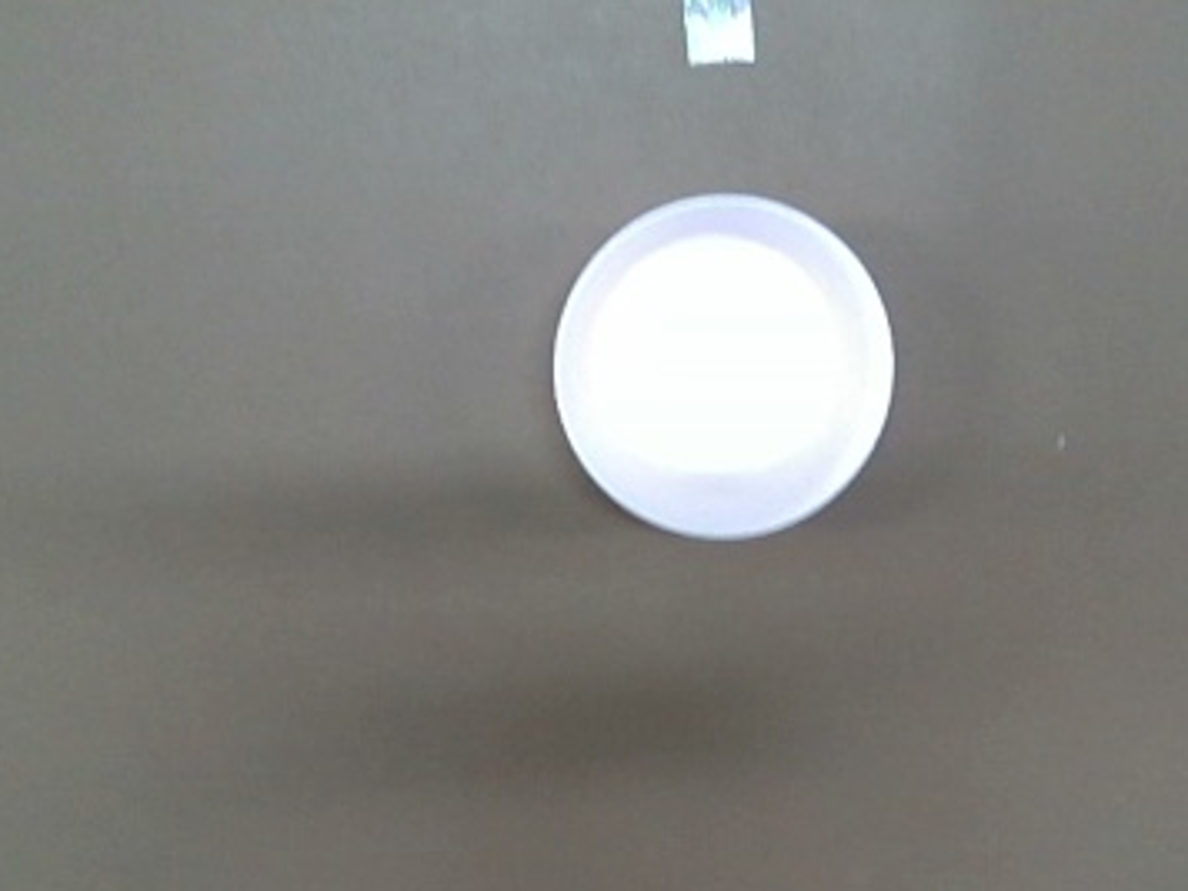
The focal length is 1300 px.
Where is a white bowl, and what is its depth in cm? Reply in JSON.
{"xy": [729, 372], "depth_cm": 48.7}
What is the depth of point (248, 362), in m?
0.491
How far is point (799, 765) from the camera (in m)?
0.536
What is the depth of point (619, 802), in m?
0.538
